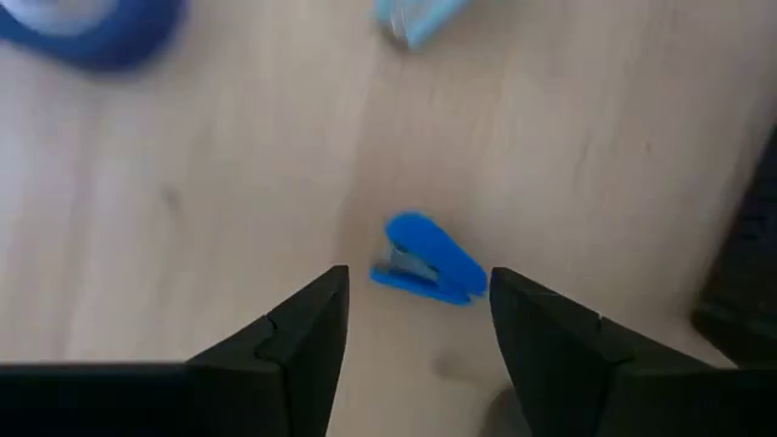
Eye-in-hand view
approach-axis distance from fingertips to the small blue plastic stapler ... 2 centimetres
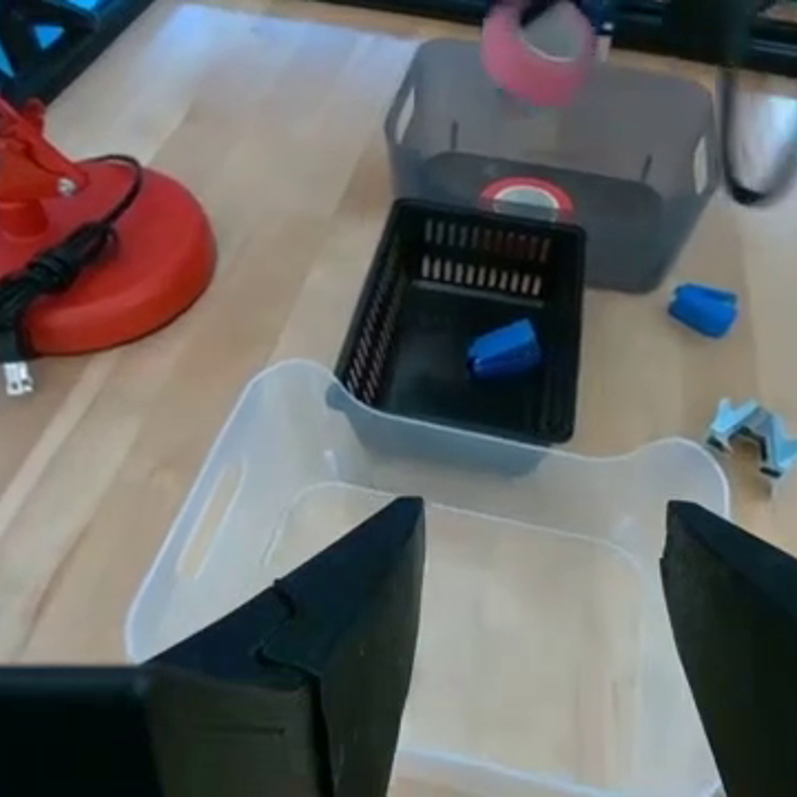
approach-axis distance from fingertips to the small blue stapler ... 28 centimetres
